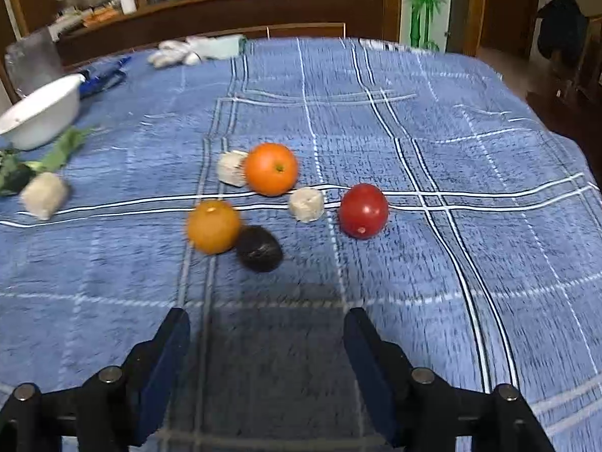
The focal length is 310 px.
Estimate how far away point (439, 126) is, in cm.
24.7
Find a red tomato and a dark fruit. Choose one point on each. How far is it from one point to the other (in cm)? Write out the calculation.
Red tomato: at (363, 211), depth ≈ 16.5 cm
Dark fruit: at (259, 249), depth ≈ 16.3 cm
Gap in the image plane ≈ 6.0 cm
Depth gap = 16.5 - 16.3 = 0.2 cm
Straight-line distance = √(gap in the image plane² + depth gap²) = √(6.0² + 0.2²) = 6.0 cm
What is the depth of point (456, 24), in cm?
63.3
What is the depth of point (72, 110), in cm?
32.7
